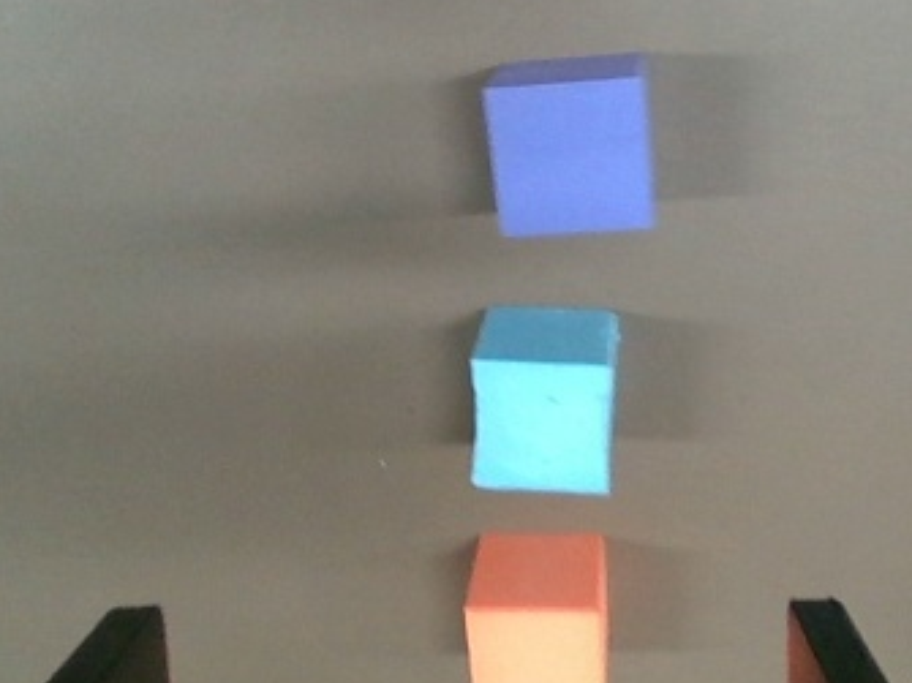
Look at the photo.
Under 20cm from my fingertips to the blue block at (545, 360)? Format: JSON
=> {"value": false}
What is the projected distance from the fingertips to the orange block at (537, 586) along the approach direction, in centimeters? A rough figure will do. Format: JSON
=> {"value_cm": 32}
